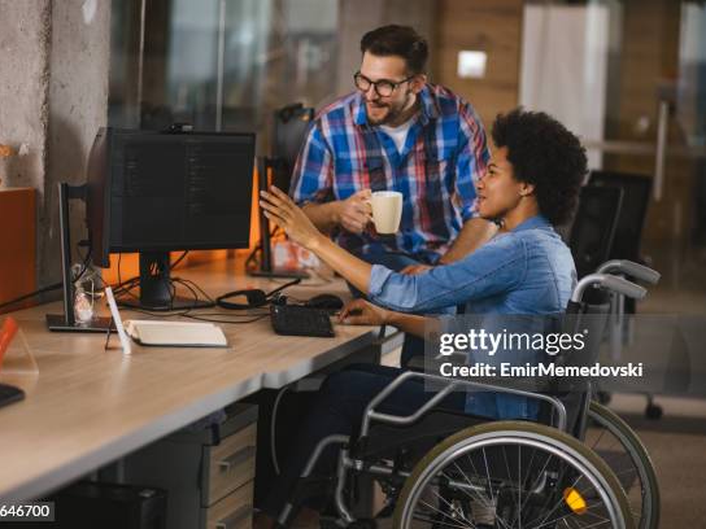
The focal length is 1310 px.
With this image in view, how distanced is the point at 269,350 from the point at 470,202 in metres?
1.29

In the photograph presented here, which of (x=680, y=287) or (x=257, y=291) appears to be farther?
(x=680, y=287)

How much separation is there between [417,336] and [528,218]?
2.45ft

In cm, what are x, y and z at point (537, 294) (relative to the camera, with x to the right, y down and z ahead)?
(46, 8, 325)

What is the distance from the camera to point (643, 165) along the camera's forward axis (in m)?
10.2

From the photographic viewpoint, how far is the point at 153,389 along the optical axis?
8.76 feet

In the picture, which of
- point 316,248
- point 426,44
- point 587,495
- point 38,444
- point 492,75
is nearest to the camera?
point 38,444

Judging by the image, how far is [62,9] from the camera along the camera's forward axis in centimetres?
388

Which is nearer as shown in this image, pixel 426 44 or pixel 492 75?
pixel 426 44

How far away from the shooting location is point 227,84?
23.2 feet

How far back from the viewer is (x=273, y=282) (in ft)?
15.1

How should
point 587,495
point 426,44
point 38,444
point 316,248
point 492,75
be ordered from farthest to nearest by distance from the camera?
point 492,75
point 426,44
point 316,248
point 587,495
point 38,444

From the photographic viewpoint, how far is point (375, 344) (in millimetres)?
3895

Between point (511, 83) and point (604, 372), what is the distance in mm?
6642

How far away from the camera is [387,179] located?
4.25 m

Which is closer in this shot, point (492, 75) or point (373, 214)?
point (373, 214)

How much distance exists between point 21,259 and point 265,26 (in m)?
4.25

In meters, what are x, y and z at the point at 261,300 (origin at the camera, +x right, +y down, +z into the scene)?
(-0.27, 0.11, 3.89)

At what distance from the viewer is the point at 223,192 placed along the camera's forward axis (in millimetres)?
3924

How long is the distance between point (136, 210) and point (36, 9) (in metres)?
0.66

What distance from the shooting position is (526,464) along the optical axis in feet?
9.91

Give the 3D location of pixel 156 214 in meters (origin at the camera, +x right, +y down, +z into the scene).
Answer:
(-0.56, -0.14, 3.76)

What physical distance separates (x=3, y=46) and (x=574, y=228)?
341 centimetres
